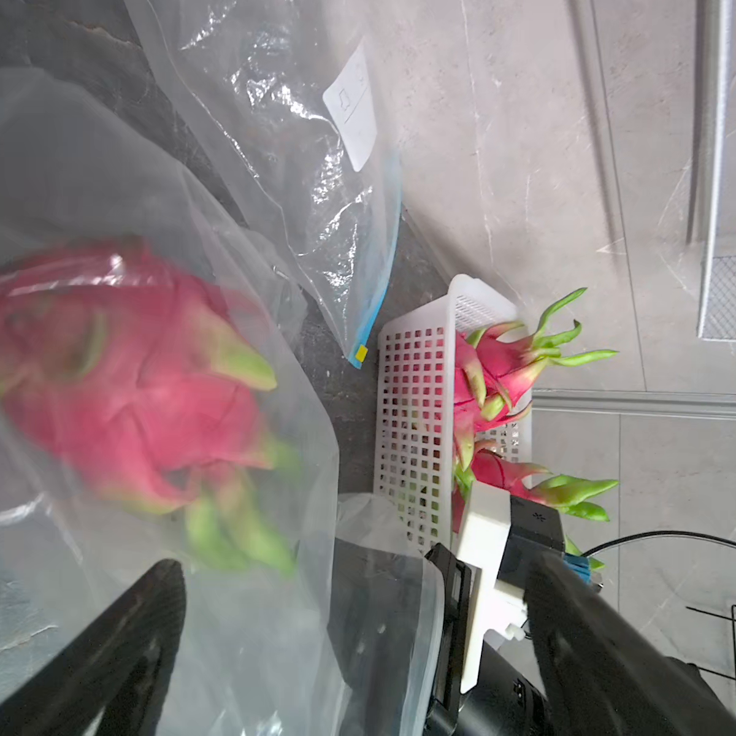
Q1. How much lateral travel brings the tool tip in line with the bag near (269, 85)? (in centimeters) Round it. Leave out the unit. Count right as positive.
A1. -5

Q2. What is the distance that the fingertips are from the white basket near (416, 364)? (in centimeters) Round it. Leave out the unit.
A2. 32

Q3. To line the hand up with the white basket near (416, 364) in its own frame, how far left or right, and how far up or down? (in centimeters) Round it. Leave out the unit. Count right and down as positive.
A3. (6, 10)

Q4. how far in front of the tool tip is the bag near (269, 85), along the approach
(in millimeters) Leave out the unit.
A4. 223

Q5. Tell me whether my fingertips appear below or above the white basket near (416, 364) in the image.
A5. below

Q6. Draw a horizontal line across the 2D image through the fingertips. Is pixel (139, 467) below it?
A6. no

